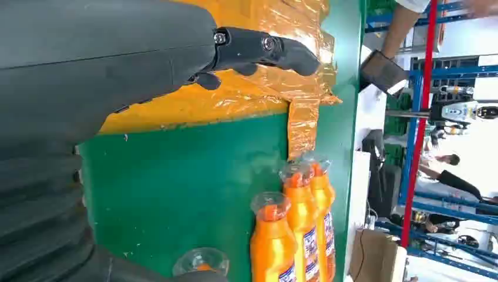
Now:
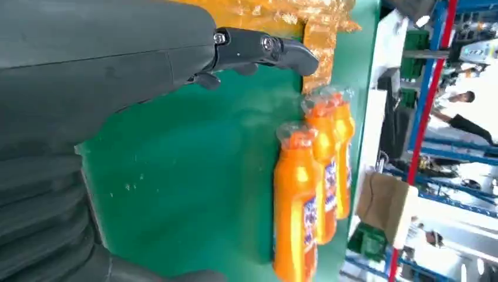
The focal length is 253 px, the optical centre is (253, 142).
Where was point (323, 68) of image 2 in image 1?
[307, 137]
